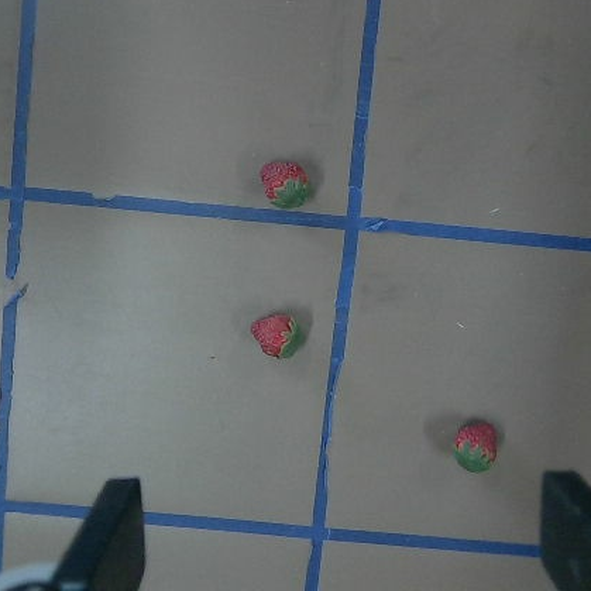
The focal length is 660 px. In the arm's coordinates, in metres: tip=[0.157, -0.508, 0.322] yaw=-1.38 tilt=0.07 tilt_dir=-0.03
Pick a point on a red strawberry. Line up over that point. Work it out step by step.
Red strawberry: at (284, 181)
Where the gripper would land: (303, 318)
Error right in the image ≈ -0.012 m
Error up in the image ≈ 0.099 m
Image right, in the arm's axes = (cos(yaw), sin(yaw)) = (cos(-1.38), sin(-1.38)) = (0.190, -0.982)
Image up, in the arm's axes = (-sin(yaw), cos(yaw)) = (0.982, 0.190)
Move = error right × image right + error up × image up = -0.012 × (0.190, -0.982) + 0.099 × (0.982, 0.190) = (0.095, 0.031) m
Goal = tip + move = (0.157, -0.508) + (0.095, 0.031) = (0.252, -0.477) m
Distance to move = √(0.095² + 0.031²) = 0.100 m
Lined up before the move (within 0.02 m)? 0.100 ≥ 0.02, so no
